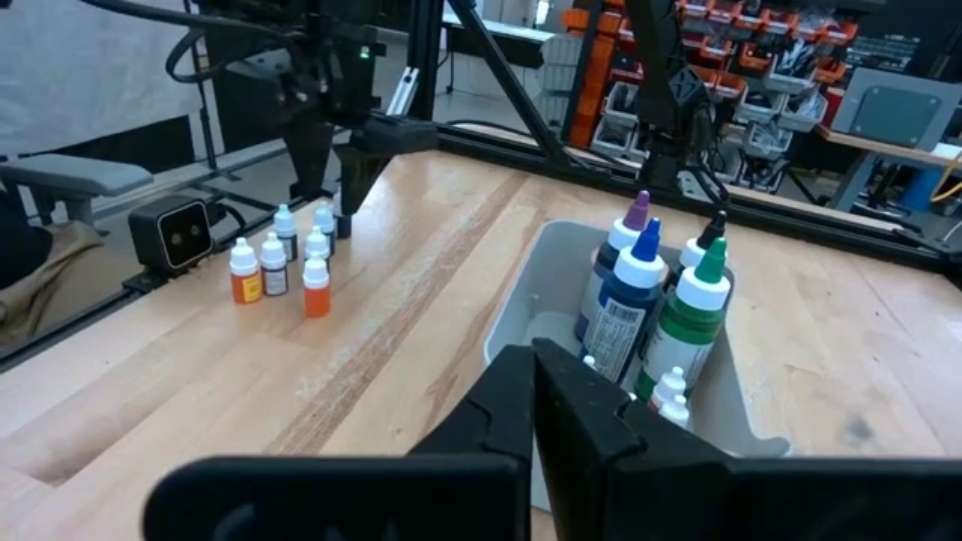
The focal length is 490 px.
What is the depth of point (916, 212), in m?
3.085
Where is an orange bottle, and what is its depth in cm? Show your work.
Pixel: (316, 268)
Edges: (317, 254), (317, 316)
Size in the image = 316 - 254 = 62 px
Physical size ~ 4.5 cm
Depth = focal length * physical size / size in the image = 490 * 4.5 / 62 = 35.6 cm
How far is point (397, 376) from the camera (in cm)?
31.7
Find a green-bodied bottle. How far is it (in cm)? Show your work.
Pixel: (693, 313)
Edges: (664, 310), (716, 336)
Size in the image = sqrt((716 - 664)**2 + (336 - 310)**2) = 58 px
Physical size ~ 3.4 cm
Depth = focal length * physical size / size in the image = 490 * 3.4 / 58 = 28.7 cm
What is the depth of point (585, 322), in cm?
36.4
